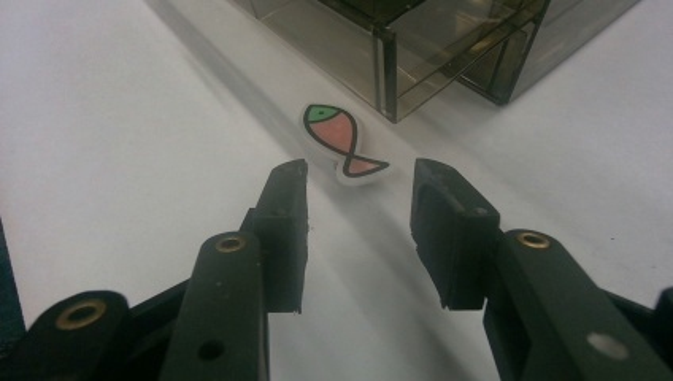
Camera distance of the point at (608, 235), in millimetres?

Looks like 114 mm.

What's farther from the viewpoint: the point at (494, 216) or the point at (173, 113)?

It would be the point at (173, 113).

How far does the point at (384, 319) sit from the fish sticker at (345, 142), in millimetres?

~68 mm

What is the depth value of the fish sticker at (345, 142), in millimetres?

The fish sticker at (345, 142) sits about 137 mm away.

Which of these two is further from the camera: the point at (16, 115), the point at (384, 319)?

Probably the point at (16, 115).

